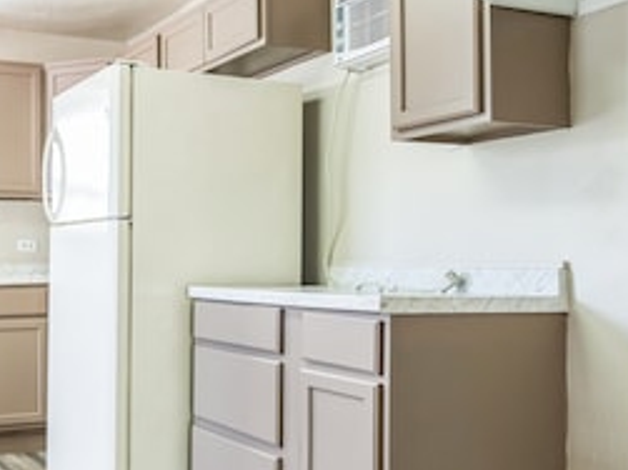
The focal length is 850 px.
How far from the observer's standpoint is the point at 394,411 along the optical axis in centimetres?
221

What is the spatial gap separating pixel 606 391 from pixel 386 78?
4.22 ft

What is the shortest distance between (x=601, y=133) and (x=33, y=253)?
3.42 m

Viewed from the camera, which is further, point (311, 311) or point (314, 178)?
point (314, 178)

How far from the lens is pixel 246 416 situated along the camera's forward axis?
2764 millimetres

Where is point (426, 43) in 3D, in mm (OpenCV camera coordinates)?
(303, -544, 2554)

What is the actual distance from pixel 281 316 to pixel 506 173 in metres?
0.79

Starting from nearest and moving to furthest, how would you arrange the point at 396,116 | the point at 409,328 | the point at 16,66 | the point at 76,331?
the point at 409,328 → the point at 396,116 → the point at 76,331 → the point at 16,66

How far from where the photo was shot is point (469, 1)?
2.42 m

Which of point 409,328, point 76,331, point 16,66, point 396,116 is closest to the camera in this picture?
point 409,328

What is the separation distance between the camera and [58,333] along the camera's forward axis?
138 inches

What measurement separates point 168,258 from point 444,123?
44.2 inches

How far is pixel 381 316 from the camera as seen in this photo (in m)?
2.24

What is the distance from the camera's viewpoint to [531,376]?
2.46 meters

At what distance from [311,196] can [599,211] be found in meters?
1.34

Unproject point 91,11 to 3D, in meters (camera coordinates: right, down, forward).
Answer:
(-1.23, -1.25, 4.60)

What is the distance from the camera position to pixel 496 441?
2.40m

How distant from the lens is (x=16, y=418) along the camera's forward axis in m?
4.21

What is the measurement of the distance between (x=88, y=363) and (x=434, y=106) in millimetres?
1617

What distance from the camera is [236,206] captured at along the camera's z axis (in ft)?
10.6

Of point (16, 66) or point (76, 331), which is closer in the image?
point (76, 331)

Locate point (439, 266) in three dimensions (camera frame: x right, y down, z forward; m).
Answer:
(0.39, 0.10, 2.93)

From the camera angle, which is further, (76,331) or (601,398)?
(76,331)
